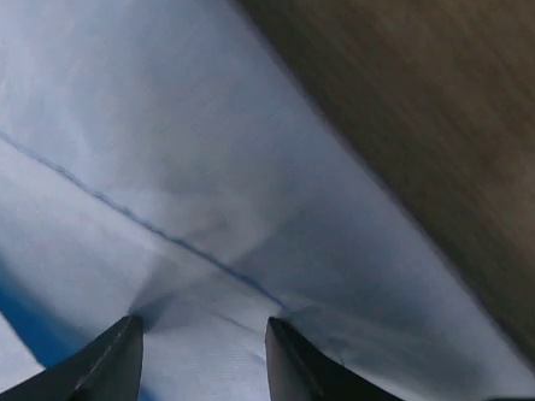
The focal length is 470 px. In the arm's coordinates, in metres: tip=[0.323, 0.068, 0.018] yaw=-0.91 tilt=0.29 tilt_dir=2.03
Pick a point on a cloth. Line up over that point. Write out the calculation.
Cloth: pixel (60, 157)
Going straight down, the gripper lands at: (202, 324)
Gap right in the picture ~ -0.038 m
Gap up in the picture ~ 0.054 m
Picture right, in the arm's axes = (cos(yaw), sin(yaw)) = (cos(-0.91), sin(-0.91)) = (0.614, -0.790)
Picture up, in the arm's axes = (-sin(yaw), cos(yaw)) = (0.790, 0.614)
Move = gap right * picture right + gap up * picture up = -0.038 * (0.614, -0.790) + 0.054 * (0.790, 0.614) = (0.019, 0.063) m
Target = tip + move = (0.323, 0.068) + (0.019, 0.063) = (0.342, 0.131) m
Length of the move = sqrt(0.019**2 + 0.063**2) = 0.066 m
Lined up already (within 0.02 m)? 0.066 >= 0.02, so no
